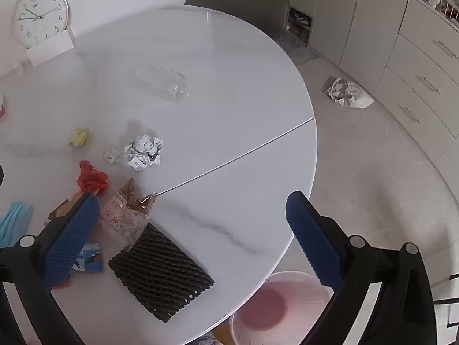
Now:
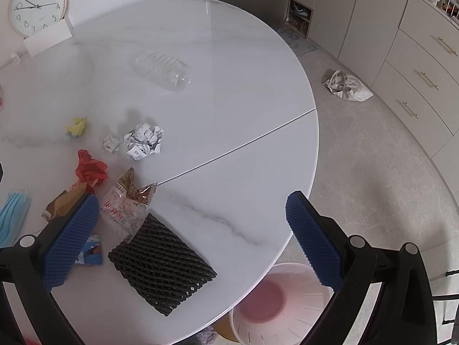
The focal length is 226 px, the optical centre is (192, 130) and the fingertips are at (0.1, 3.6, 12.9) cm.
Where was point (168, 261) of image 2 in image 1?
[167, 269]
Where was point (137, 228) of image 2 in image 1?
[137, 237]
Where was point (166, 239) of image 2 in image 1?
[165, 248]
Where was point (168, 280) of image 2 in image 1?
[166, 287]
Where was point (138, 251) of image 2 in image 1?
[138, 259]
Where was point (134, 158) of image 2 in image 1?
[134, 168]
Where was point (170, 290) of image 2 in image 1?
[169, 297]
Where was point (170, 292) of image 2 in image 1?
[169, 299]
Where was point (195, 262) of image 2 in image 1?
[193, 270]
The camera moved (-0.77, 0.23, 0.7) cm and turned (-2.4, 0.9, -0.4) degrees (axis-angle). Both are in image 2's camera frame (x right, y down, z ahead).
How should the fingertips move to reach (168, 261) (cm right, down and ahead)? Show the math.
Match in image 1: (167, 269)
Lens distortion: too large to triangulate
Estimated depth: about 25.9 cm
Right of the camera: about -3.2 cm
Down from the camera: about 17.1 cm
From the fingertips = (right, down, depth) - fingertips = (-3.2, 17.1, 25.9) - (0.1, 3.6, 12.9) = (-3.3, 13.5, 13.0) cm
Between the fingers? no
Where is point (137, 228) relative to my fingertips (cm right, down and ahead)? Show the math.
Match in image 1: (137, 237)
Lens distortion: too large to triangulate
Estimated depth: about 28.2 cm
Right of the camera: about -7.5 cm
Down from the camera: about 13.5 cm
From the fingertips = (right, down, depth) - fingertips = (-7.5, 13.5, 28.2) - (0.1, 3.6, 12.9) = (-7.6, 9.9, 15.3) cm
Between the fingers? no
